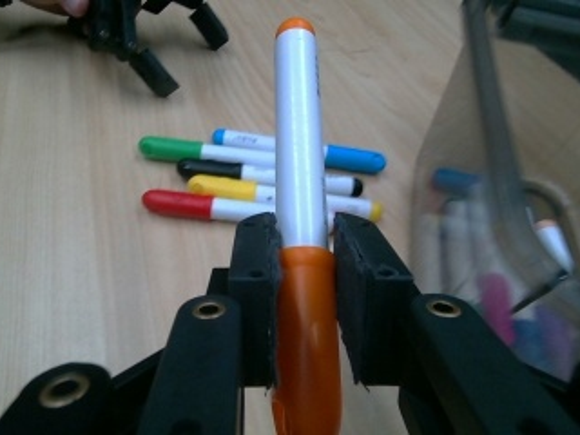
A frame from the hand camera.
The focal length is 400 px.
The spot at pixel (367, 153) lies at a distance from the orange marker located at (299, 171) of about 19.1 cm.
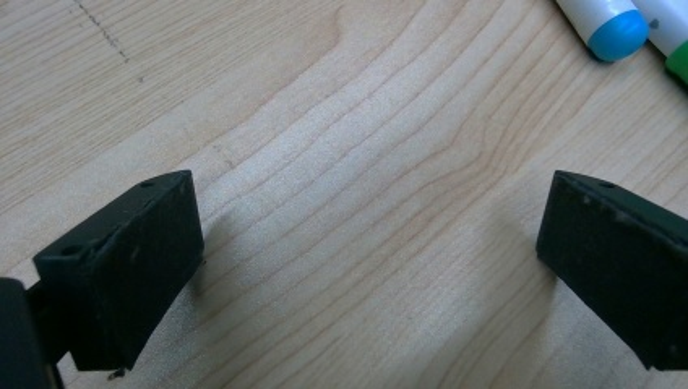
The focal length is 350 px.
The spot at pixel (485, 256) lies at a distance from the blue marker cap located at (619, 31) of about 8.4 cm.
